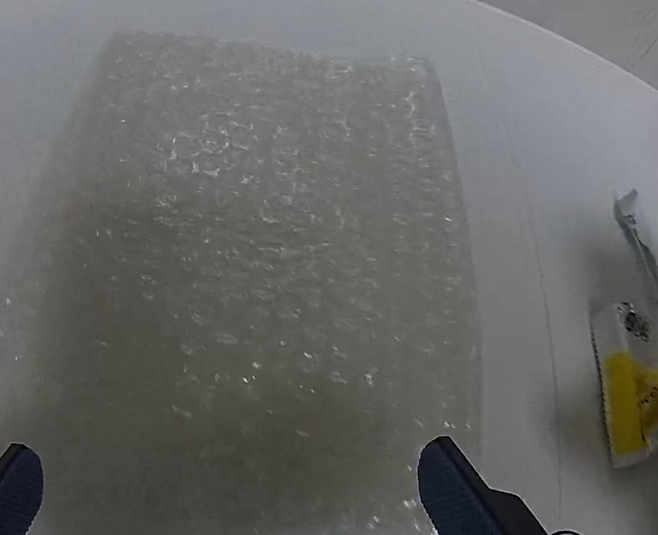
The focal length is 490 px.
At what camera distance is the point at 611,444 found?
0.189 meters

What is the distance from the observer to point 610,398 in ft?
0.642

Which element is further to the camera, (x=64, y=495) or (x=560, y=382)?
(x=560, y=382)

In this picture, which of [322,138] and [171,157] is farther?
[322,138]

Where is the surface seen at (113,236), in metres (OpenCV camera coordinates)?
(-0.079, -0.013, 0.169)

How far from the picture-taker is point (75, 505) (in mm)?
127

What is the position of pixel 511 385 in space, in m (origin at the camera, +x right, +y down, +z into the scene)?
(0.078, 0.046, 0.190)

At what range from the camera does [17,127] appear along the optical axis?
0.179 m

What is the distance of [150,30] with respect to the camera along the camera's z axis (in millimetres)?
224

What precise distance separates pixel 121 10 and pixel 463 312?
0.232 m

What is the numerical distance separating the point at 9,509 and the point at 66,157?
14.6 centimetres

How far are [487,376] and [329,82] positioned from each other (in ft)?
0.510

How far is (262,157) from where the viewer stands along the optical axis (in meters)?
0.202

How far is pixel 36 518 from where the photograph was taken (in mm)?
121

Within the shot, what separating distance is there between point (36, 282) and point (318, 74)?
0.165 meters

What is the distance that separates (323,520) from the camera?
5.81 inches

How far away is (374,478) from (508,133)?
200 mm

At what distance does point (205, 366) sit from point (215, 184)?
74mm

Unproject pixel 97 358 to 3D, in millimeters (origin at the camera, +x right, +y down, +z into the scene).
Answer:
(-77, 30, 149)

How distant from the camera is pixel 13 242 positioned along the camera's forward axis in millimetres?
157

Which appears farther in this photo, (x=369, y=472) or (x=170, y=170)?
(x=170, y=170)

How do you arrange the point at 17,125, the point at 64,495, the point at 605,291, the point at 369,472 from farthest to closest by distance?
the point at 605,291, the point at 17,125, the point at 369,472, the point at 64,495

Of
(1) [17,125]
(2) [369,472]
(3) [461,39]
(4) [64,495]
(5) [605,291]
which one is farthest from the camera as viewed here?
(3) [461,39]
